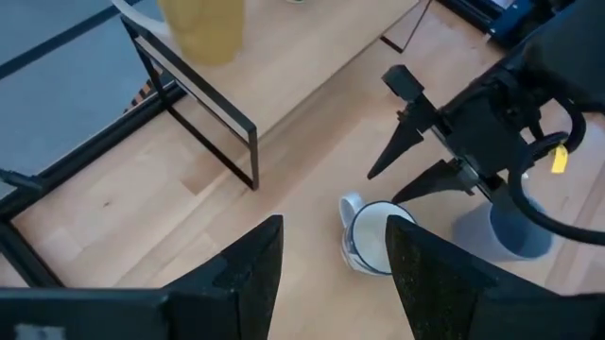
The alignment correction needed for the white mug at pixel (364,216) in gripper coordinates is 2 in to the right and 4 in down.
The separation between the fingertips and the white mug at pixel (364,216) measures 10 in.
